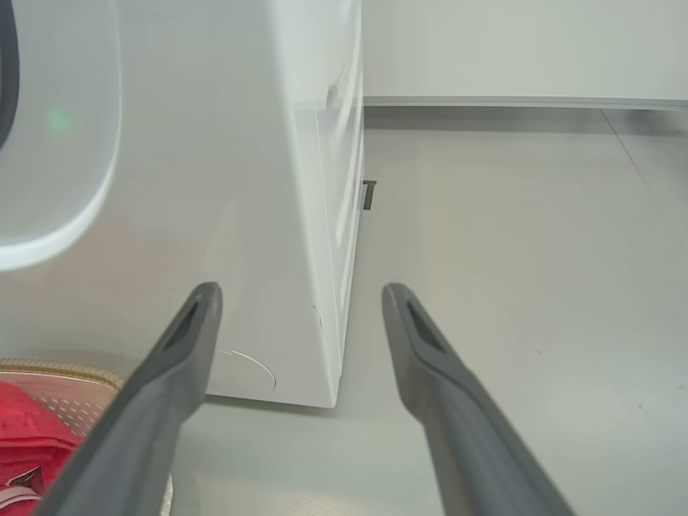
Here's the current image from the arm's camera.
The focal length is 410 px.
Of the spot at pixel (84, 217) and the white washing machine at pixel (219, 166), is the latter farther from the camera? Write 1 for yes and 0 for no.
0
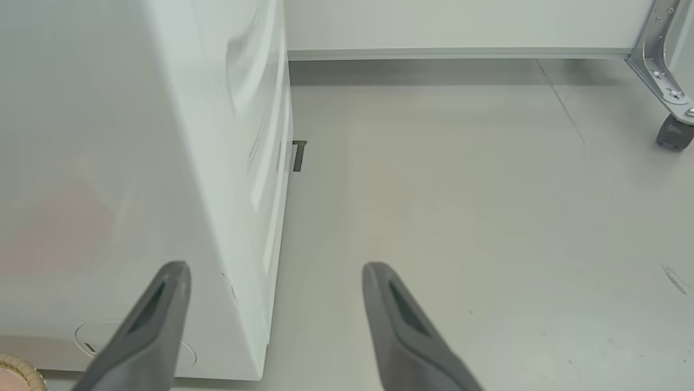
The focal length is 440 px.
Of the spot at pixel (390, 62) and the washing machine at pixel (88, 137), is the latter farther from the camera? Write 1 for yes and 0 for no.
0
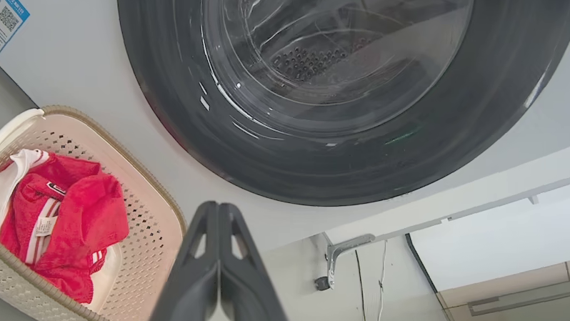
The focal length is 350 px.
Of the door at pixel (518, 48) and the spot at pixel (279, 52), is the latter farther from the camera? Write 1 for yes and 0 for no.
1
